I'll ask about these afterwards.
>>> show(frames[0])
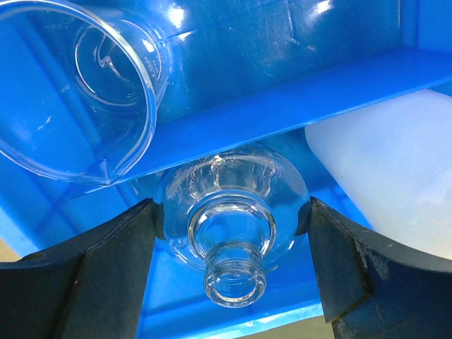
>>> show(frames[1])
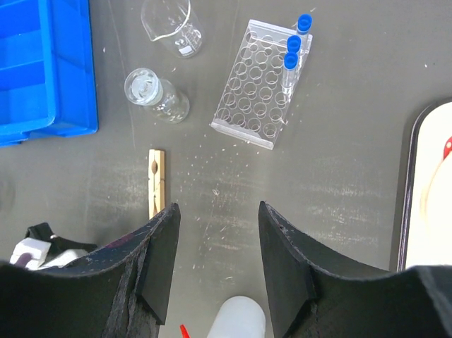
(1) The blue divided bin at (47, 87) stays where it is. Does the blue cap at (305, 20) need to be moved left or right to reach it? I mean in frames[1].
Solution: Left.
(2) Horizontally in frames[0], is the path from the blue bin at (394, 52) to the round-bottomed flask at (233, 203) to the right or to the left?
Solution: Left.
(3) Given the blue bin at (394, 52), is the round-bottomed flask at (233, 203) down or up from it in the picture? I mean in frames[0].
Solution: Down.
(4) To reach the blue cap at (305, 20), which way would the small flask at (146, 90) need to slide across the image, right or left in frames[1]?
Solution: Right.
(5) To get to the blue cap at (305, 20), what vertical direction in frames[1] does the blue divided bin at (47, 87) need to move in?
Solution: Up.
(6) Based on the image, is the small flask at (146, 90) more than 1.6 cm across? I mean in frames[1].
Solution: Yes.
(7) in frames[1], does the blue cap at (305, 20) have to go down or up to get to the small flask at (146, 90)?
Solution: Down.
